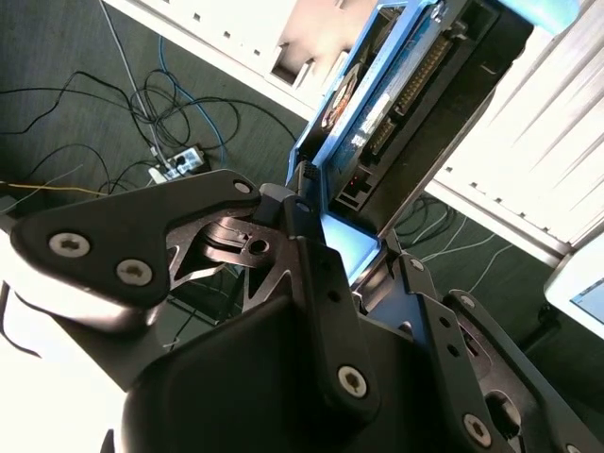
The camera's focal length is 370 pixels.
Q1. which is nearer, the point at (393, 365) or the point at (327, 218)
A1. the point at (393, 365)

Q2. How far away from the viewer does the disk at pixel (396, 85) sit?
A2. 12.5 centimeters

Q3. From the point at (393, 365), how far is the disk at pixel (396, 85)?
A3. 8.9 centimeters

Q4. Is the point at (566, 58) nearer to the camera than the point at (469, 273), or the other way round?
A4. the point at (566, 58)

